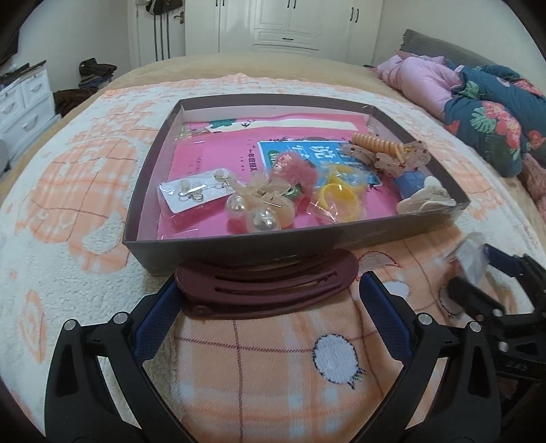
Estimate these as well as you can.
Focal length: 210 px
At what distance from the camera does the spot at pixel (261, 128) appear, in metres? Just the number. 0.25
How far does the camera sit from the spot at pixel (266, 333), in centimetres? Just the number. 10
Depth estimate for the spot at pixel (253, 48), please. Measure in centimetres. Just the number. 184
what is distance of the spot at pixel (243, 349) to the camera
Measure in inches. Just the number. 4
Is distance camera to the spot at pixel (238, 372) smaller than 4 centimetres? no
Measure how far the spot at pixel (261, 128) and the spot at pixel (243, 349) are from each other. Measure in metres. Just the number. 0.24
